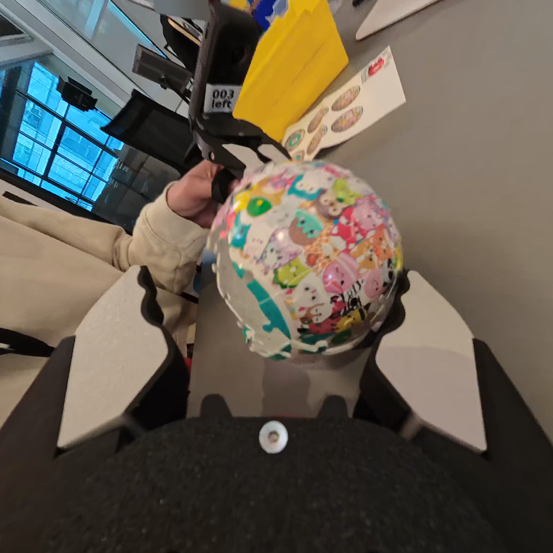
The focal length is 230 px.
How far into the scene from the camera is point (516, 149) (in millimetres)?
165

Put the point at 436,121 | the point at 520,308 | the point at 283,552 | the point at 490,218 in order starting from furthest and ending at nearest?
the point at 436,121, the point at 490,218, the point at 520,308, the point at 283,552

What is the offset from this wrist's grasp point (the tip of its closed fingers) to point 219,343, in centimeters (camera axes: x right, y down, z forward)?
(-7.8, 10.2, 17.7)

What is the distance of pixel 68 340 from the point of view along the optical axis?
0.244 feet

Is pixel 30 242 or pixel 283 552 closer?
pixel 283 552

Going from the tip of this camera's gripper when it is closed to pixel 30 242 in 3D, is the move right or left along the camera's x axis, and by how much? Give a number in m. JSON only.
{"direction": "left", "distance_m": 0.328}

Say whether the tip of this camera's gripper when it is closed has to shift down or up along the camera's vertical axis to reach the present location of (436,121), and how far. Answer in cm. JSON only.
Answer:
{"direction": "up", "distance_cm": 13.8}

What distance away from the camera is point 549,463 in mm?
49

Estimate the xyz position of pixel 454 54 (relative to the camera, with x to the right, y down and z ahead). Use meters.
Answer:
(0.186, -0.232, 0.242)

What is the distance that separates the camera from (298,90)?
406 millimetres

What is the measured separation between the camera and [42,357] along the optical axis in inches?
10.43

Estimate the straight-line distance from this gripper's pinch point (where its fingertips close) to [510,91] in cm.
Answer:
23.5

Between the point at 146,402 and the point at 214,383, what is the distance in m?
0.26

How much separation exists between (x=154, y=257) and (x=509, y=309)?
38.9 centimetres

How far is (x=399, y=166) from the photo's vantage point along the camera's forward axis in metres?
0.23

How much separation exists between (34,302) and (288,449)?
370 millimetres

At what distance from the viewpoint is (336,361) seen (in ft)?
0.63

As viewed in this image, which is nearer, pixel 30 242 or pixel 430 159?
pixel 430 159

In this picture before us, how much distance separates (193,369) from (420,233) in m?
0.33

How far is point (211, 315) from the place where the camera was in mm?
367

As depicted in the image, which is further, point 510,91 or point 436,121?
point 436,121

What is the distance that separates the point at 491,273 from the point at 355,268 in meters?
0.11

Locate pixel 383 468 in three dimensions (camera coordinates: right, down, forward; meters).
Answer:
(0.021, 0.037, 0.045)

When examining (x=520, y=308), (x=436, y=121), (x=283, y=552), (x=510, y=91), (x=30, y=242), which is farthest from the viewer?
(x=30, y=242)

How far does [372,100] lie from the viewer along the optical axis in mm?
309

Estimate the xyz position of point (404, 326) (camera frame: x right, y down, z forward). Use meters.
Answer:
(0.045, 0.018, 0.081)

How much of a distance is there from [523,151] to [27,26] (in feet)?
19.39
